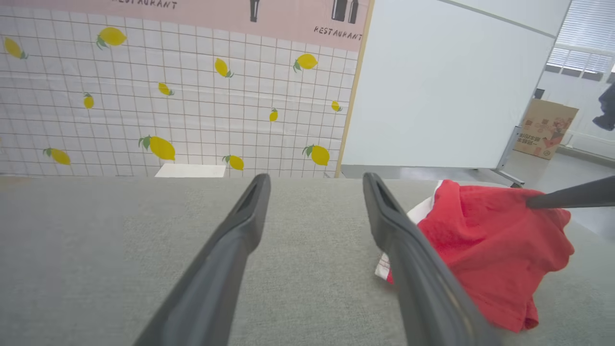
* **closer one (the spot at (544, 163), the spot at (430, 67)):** The spot at (430, 67)
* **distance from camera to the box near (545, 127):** 210.4 centimetres
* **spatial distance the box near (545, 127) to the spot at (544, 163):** 37.1 centimetres
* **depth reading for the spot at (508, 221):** 23.5 centimetres
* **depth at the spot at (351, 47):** 81.1 centimetres
